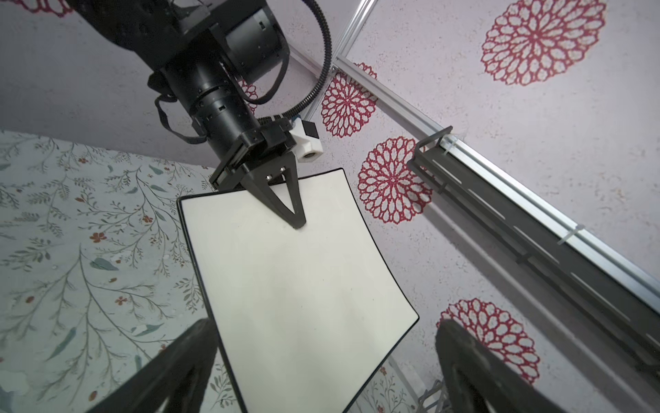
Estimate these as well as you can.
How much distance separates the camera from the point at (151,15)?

roughly 17.8 centimetres

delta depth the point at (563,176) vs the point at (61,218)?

roughly 5.6 centimetres

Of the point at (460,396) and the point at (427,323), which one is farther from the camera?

the point at (427,323)

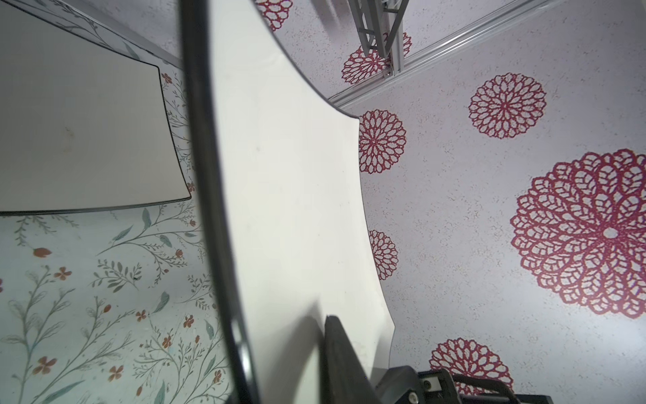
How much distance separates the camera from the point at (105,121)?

roughly 30.8 centimetres

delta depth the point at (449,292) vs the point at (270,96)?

roughly 64.6 centimetres

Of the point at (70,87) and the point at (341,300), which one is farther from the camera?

the point at (70,87)

